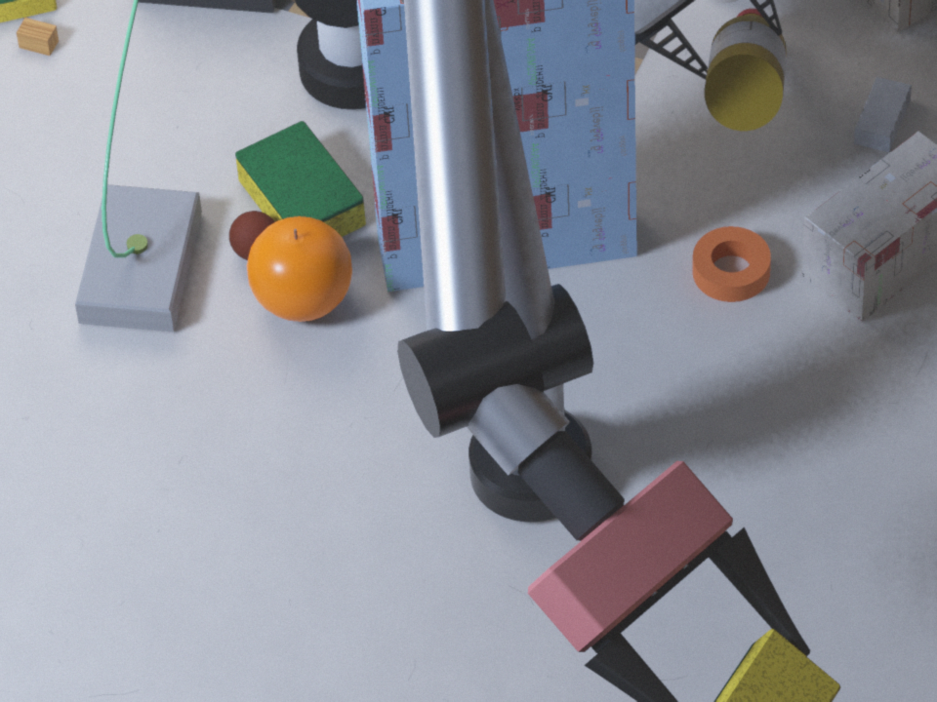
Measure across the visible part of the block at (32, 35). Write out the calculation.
Physical span ≈ 3.4 cm
Opposite edges: (17, 31), (57, 42)
Apparent span = √((57 - 17)² + (42 - 31)²) = 41 px
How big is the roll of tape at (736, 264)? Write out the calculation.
Physical span ≈ 6.0 cm
Opposite edges: (692, 264), (769, 264)
Apparent span = 769 - 692 = 77 px
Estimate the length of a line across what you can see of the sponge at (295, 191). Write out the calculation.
Physical span ≈ 6.9 cm
Opposite edges: (267, 214), (335, 161)
Apparent span = √((335 - 267)² + (214 - 161)²) = 86 px
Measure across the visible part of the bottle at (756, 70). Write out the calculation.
Physical span ≈ 5.8 cm
Opposite edges: (708, 64), (783, 74)
Apparent span = √((783 - 708)² + (74 - 64)²) = 76 px
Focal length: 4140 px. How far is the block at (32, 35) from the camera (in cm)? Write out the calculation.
Distance = focal length × physical span / apparent span = 4140 × 3.4 / 41 = 343.3 cm
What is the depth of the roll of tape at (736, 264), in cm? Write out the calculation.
Distance = focal length × physical span / apparent span = 4140 × 6.0 / 77 = 322.6 cm
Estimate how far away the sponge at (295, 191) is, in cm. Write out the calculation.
Distance = focal length × physical span / apparent span = 4140 × 6.9 / 86 = 332.2 cm
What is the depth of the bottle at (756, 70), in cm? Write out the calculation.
Distance = focal length × physical span / apparent span = 4140 × 5.8 / 76 = 315.9 cm
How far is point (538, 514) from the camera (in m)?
3.083
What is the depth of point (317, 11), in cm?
327.0
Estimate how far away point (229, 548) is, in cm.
309.1
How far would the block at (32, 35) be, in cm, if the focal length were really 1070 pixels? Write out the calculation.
Distance = focal length × physical span / apparent span = 1070 × 3.4 / 41 = 88.7 cm
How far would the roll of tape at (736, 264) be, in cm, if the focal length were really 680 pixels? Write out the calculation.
Distance = focal length × physical span / apparent span = 680 × 6.0 / 77 = 53.0 cm
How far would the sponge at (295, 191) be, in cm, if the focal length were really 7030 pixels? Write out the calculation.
Distance = focal length × physical span / apparent span = 7030 × 6.9 / 86 = 564.0 cm
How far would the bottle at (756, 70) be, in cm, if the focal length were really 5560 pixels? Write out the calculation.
Distance = focal length × physical span / apparent span = 5560 × 5.8 / 76 = 424.3 cm
